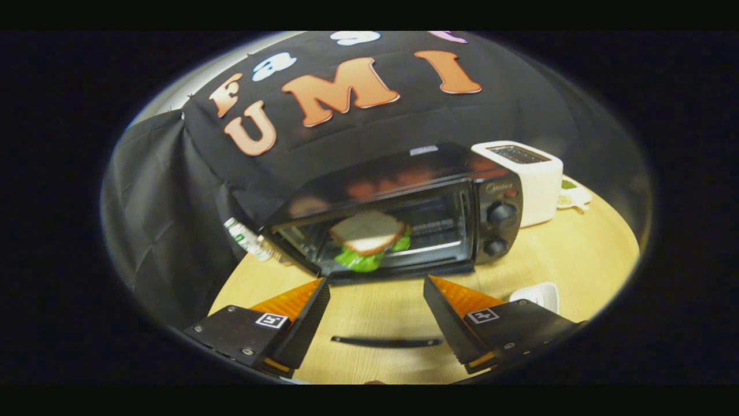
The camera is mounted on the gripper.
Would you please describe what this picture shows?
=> A fisheye view shows a two-jawed gripper in front of an open black oven with a sandwich and lettuce inside, with a white appliance beside it and large letters on a dark cloth behind.
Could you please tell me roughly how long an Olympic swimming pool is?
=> 50 metres
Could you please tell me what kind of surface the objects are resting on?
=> A light wooden tabletop
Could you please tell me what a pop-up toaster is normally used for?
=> Toasting slices of bread
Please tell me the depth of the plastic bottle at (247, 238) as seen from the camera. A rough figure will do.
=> Maybe 49 cm.
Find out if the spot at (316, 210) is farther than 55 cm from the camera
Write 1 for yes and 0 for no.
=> 0
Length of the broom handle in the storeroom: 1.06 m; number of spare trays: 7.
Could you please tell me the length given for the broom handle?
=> The broom handle's length is given as 1.06 m.
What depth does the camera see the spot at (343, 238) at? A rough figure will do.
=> Around 29 cm.
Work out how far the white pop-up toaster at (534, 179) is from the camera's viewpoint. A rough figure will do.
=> Estimated at 21 cm.
